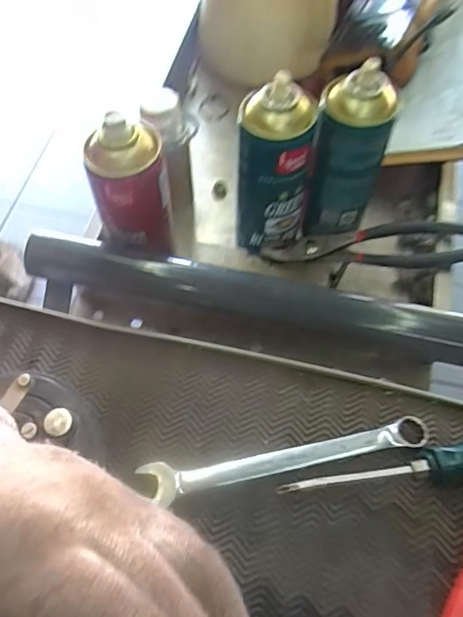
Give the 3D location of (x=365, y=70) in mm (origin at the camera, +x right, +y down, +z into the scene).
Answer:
(105, -185, 441)

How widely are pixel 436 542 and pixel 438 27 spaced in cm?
58.8

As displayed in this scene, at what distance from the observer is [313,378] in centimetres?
40.1

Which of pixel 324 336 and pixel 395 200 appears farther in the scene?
pixel 395 200

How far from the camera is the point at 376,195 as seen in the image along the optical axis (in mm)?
585

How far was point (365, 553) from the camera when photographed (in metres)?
0.333

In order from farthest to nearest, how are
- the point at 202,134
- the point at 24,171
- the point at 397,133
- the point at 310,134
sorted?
1. the point at 24,171
2. the point at 202,134
3. the point at 397,133
4. the point at 310,134

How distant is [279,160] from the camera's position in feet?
1.484

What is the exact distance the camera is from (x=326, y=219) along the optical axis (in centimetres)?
53.5

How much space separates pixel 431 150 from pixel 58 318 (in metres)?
0.403

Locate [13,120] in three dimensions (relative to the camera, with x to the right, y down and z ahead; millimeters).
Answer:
(-574, -492, 1427)

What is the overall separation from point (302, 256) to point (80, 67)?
36.32 inches

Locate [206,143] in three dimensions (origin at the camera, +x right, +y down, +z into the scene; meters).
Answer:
(-0.030, -0.197, 0.661)

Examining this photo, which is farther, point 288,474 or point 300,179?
point 300,179

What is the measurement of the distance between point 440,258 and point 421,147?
13.4cm

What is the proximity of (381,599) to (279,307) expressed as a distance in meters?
0.228

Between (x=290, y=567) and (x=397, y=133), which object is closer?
(x=290, y=567)

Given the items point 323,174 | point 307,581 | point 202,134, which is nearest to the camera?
point 307,581

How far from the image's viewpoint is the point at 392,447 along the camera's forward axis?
361 millimetres

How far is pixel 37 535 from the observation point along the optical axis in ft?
0.480

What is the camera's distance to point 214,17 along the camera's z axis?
0.684m

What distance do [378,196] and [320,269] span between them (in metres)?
0.121

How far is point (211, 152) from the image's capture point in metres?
0.657
